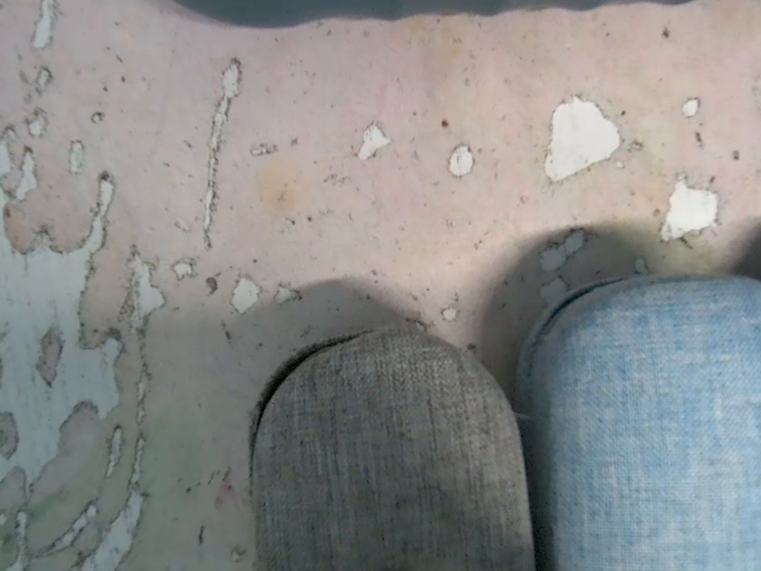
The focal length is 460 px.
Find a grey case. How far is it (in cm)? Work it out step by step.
Position in the image: (390, 505)
Endpoints: (254, 535), (529, 520)
Span in the image = √((529 − 254)² + (535 − 520)²) = 275 px
Physical span ≈ 5.6 cm
Depth = focal length × physical span / span in the image = 460 × 5.6 / 275 = 9.4 cm
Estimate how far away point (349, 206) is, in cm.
11.4
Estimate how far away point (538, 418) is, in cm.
9.7
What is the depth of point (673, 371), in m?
0.09
